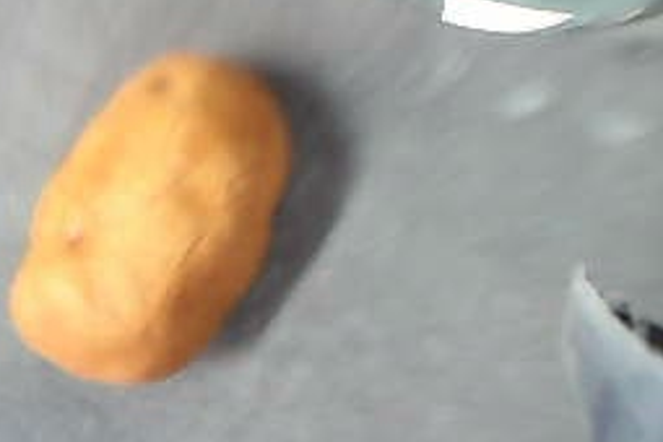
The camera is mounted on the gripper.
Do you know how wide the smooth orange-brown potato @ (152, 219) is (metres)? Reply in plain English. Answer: From the image, the width of the smooth orange-brown potato @ (152, 219) is estimated at 0.058 m.
